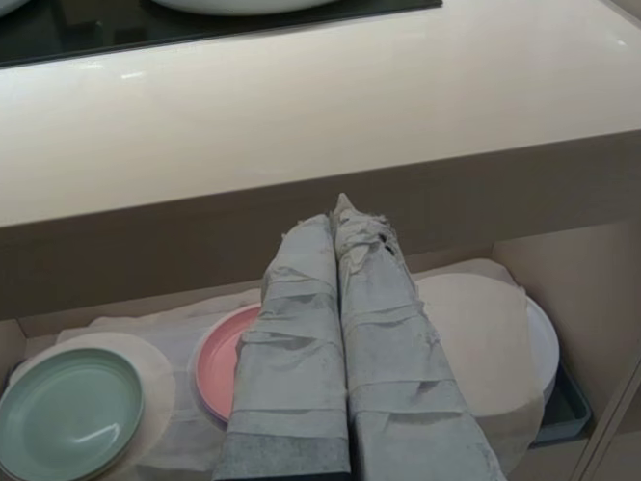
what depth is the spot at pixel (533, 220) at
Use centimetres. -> About 51.5 cm
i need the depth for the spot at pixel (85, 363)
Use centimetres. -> About 80.5 cm
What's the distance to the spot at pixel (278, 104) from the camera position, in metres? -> About 0.522 m
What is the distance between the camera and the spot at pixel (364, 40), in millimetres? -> About 608 mm
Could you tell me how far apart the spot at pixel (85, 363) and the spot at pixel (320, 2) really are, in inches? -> About 21.3 in
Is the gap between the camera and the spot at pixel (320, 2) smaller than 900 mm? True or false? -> True
